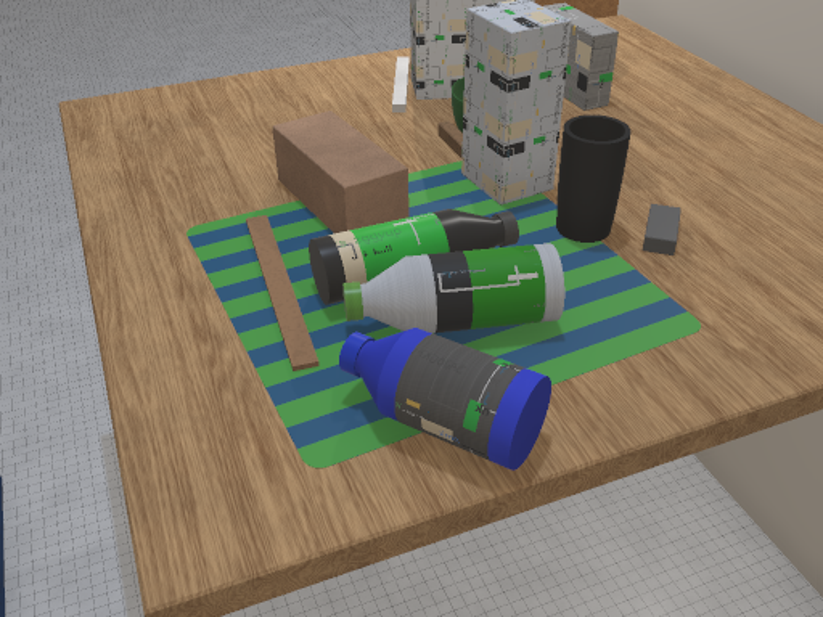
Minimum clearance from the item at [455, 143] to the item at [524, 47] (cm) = 2.6
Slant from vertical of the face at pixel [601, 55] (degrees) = 0
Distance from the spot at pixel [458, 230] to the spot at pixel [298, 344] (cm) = 16.6
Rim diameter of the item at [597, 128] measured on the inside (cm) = 4.9
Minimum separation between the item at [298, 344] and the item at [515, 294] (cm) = 3.2
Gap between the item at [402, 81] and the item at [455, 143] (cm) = 7.4
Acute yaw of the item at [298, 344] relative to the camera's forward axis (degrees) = 17
